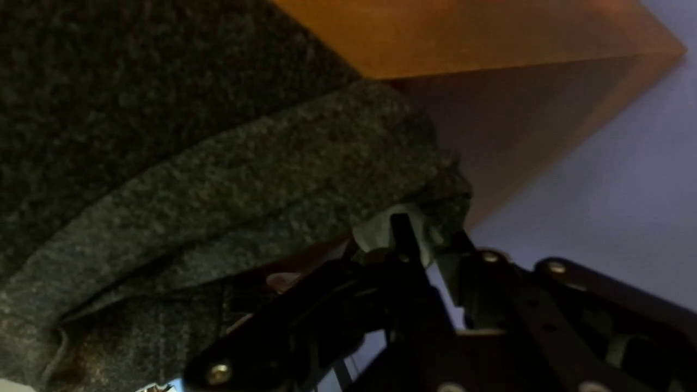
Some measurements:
In this picture, how far from the camera is point (606, 102)? Measure in m. It's about 0.237 metres away.
Could you figure out which of point (392, 189) and point (526, 210) is farther away? Point (526, 210) is farther.
How far does point (541, 31) lie from the point of view of this shot? Measure in m. Point (541, 31) sits about 0.172 metres away.
At what distance from the camera does point (316, 50) appear? Measure in m. 0.097 metres.
What is the depth value of point (368, 157)? Measure in m. Close to 0.099 metres.
From this vantage point, how far off is point (191, 257)? Measure in m. Its depth is about 0.090 metres.
